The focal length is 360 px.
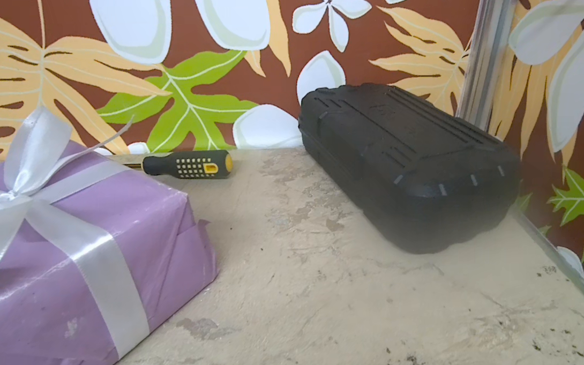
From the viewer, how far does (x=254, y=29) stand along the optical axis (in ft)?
1.501

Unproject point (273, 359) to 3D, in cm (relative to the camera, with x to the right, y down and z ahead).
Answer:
(-1.0, 10.5, 22.7)

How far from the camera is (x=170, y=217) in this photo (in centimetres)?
23.7

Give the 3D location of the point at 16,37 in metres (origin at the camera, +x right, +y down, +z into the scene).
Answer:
(-0.288, -0.142, 0.454)

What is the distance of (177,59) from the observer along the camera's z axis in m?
0.470

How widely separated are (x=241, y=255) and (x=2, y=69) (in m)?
0.360

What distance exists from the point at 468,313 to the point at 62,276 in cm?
24.7

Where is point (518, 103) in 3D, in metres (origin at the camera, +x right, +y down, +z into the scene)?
(0.288, -0.093, 0.421)

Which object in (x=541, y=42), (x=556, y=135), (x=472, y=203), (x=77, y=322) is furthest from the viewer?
(x=541, y=42)

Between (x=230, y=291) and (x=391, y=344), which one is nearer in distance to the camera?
(x=391, y=344)

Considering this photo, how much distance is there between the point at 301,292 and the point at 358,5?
0.339 metres

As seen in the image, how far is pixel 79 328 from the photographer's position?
20.2cm

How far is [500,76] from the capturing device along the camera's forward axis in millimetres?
459

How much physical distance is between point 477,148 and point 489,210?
2.19 inches

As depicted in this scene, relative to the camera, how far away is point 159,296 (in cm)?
24.2

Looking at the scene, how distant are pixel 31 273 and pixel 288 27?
0.365m

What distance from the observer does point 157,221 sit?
230mm

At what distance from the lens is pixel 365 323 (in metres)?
0.244

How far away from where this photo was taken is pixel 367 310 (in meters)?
0.253

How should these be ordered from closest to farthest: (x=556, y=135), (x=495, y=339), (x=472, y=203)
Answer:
(x=495, y=339) < (x=472, y=203) < (x=556, y=135)

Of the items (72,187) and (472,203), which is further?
(472,203)

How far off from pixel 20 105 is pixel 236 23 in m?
0.268
